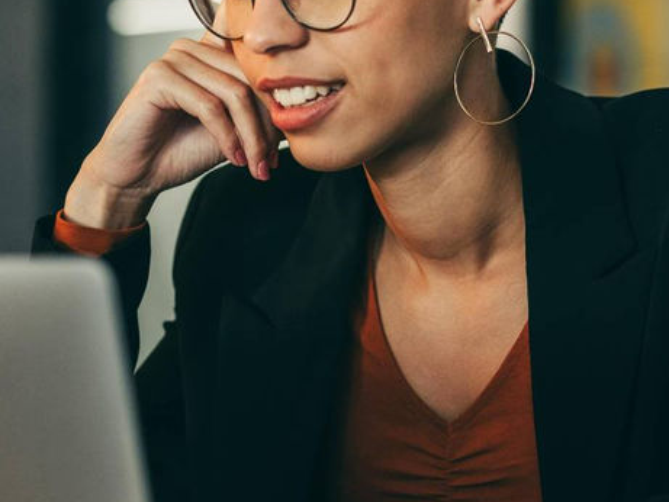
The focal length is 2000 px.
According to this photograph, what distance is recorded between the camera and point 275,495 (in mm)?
1571

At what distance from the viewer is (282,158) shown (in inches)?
71.7

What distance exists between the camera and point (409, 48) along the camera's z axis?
1.61 meters

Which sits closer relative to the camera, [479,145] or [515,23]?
[479,145]

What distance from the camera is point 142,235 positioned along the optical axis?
67.4 inches

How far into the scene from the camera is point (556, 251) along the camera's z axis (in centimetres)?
157

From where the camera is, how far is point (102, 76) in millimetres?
3093

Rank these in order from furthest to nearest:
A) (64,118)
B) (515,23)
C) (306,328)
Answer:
(515,23) > (64,118) > (306,328)

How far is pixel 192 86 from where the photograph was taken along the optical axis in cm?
164

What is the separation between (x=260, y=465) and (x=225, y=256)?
208 mm

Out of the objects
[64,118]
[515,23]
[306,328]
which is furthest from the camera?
[515,23]

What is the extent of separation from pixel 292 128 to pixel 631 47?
4070 mm

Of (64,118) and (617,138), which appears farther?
(64,118)

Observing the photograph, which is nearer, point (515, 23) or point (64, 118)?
point (64, 118)

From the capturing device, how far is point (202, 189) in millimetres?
1756

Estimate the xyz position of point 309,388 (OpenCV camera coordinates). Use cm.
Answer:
(-2, 11, 161)

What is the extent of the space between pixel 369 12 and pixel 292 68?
75 mm

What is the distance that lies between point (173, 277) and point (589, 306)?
36 cm

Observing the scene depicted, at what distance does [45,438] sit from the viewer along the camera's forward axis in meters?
0.87

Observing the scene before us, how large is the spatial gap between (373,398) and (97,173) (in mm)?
292

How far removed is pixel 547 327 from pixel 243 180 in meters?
0.35

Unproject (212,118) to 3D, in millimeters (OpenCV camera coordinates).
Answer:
(-97, -106, 1625)

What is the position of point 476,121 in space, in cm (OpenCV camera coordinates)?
(12, -11, 169)
